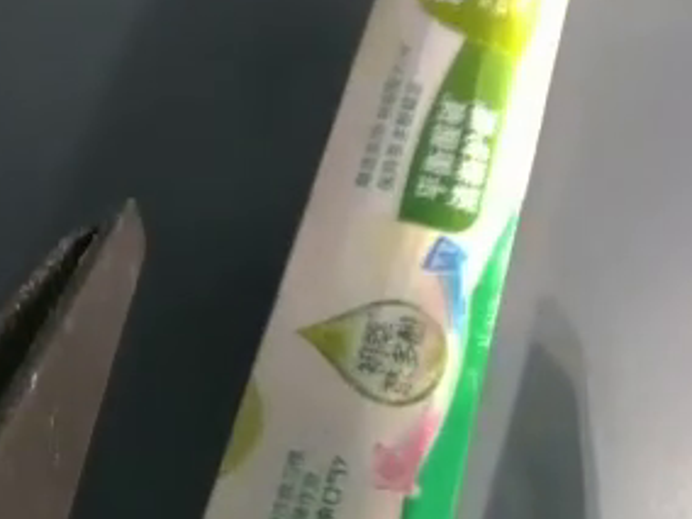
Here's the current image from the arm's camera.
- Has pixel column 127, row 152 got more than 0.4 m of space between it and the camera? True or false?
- false
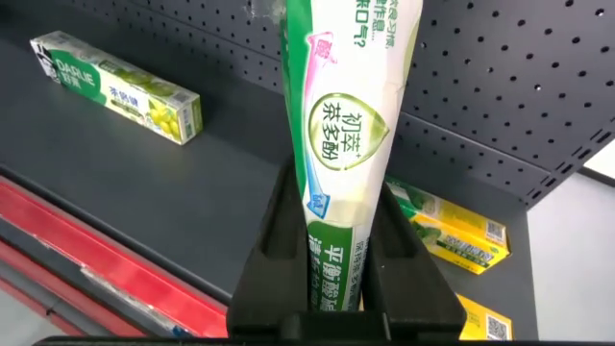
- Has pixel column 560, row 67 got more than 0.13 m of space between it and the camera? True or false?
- true
